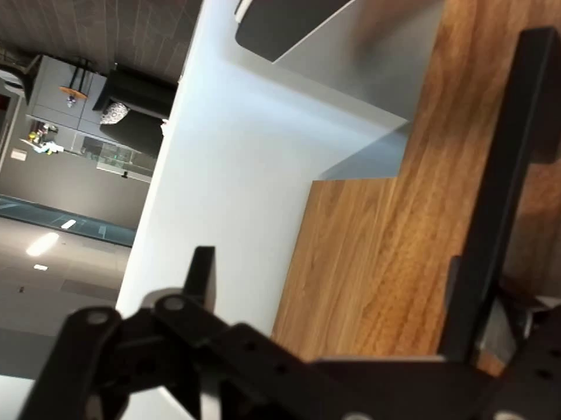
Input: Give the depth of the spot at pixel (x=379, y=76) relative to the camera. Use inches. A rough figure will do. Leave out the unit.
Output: 27
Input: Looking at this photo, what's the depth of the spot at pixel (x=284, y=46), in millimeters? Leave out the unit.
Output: 664
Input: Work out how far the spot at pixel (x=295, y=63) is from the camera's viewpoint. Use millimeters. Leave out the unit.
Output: 717
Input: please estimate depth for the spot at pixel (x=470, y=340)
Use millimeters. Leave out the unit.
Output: 142
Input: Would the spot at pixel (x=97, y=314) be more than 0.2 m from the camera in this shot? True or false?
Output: False
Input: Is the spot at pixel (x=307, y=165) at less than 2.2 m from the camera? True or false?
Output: True
